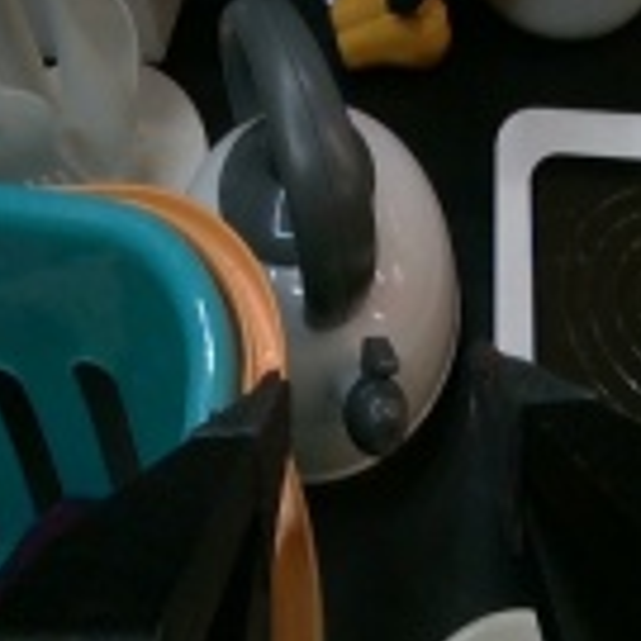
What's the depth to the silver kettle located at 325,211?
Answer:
From the lens, the silver kettle located at 325,211 is about 20.8 centimeters away.
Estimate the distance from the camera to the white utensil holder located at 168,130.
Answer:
The white utensil holder located at 168,130 is at a depth of 34.6 centimeters.
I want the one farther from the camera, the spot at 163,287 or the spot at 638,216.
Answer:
Of the spot at 163,287 and the spot at 638,216, the more remote from the camera is the spot at 638,216.
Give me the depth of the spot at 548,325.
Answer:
The spot at 548,325 has a depth from the camera of 26.8 centimeters.
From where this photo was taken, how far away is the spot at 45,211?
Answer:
The distance from the camera to the spot at 45,211 is 18.6 centimeters.
